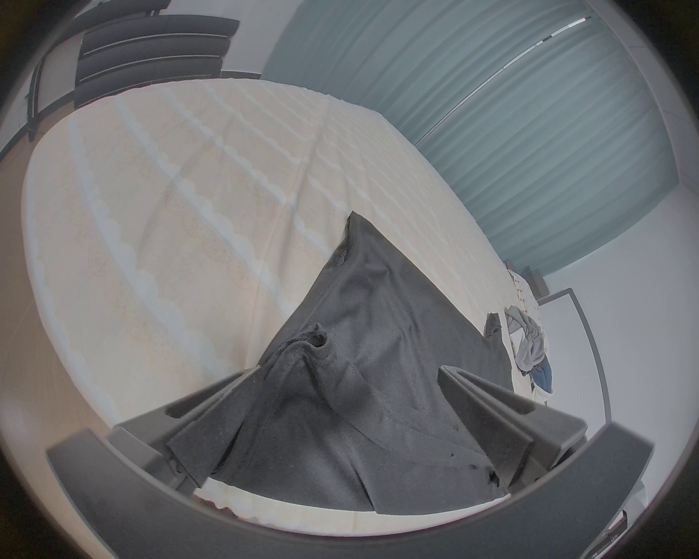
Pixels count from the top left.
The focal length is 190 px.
Prompt: the surface at x=462, y=275 further from lens than the surface at x=416, y=125
A. No
B. Yes
Response: A

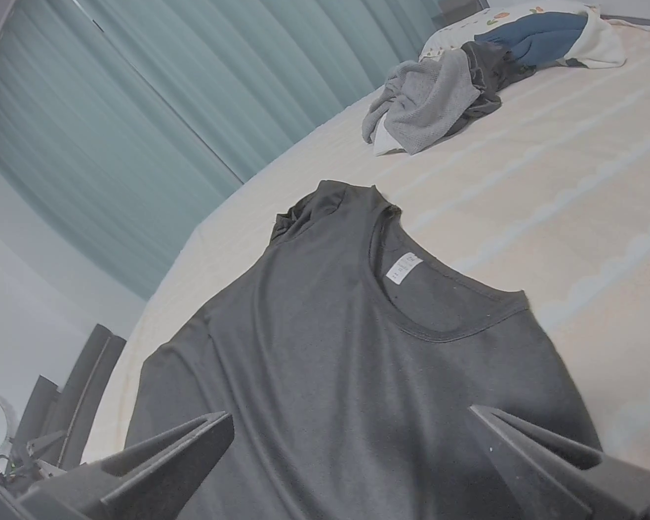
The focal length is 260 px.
Prompt: the surface at x=542, y=103 further from lens than the surface at x=539, y=324
A. No
B. Yes
Response: B

